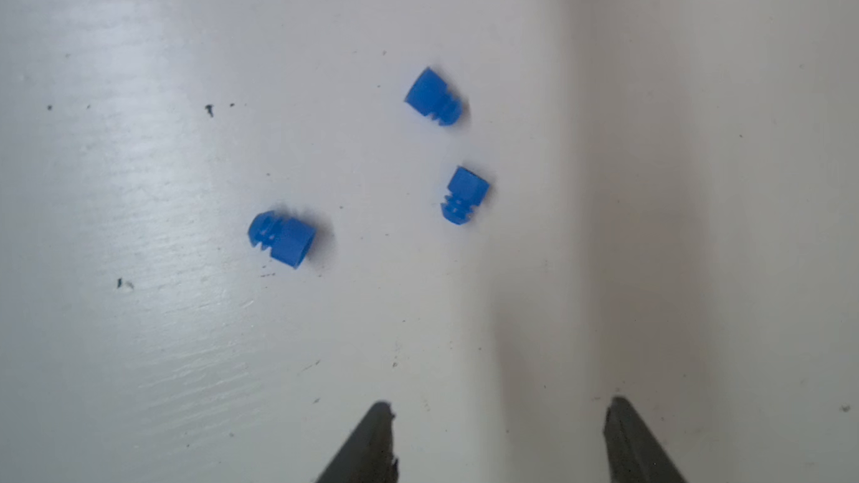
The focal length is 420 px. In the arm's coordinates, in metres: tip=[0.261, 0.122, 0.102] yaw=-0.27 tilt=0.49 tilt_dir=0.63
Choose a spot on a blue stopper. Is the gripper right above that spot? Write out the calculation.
Blue stopper: at (278, 233)
Where the gripper would land: (425, 295)
Offset right in the image ≈ -0.057 m
Offset up in the image ≈ 0.030 m
Image right, in the arm's axes = (cos(yaw), sin(yaw)) = (cos(-0.27), sin(-0.27)) = (0.964, -0.267)
Image up, in the arm's axes = (-sin(yaw), cos(yaw)) = (0.267, 0.964)
Move = offset right × image right + offset up × image up = -0.057 × (0.964, -0.267) + 0.030 × (0.267, 0.964) = (-0.047, 0.044) m
Target = tip + move = (0.261, 0.122) + (-0.047, 0.044) = (0.214, 0.166) m
Distance to move = √((-0.047)² + 0.044²) = 0.064 m
Lined up (within 0.02 m)? 0.064 ≥ 0.02, so no
